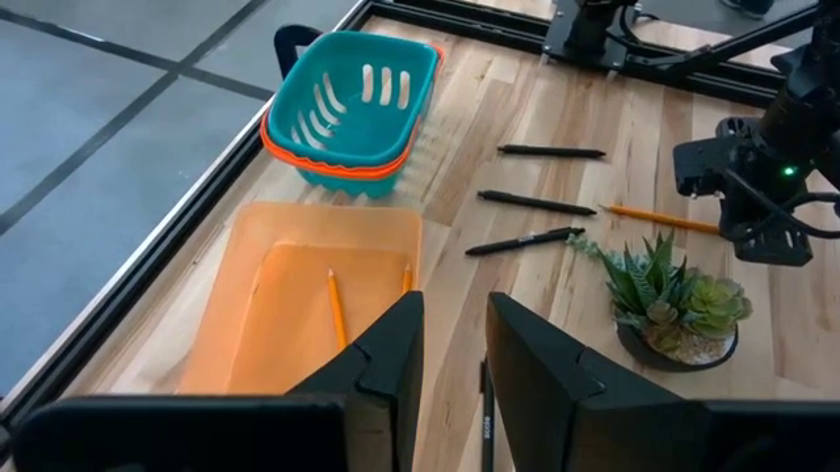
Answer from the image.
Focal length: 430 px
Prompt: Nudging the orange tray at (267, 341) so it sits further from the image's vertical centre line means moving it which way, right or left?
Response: Left

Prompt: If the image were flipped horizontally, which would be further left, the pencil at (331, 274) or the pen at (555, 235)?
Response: The pen

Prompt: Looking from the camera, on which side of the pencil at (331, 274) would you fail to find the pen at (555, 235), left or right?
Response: Left

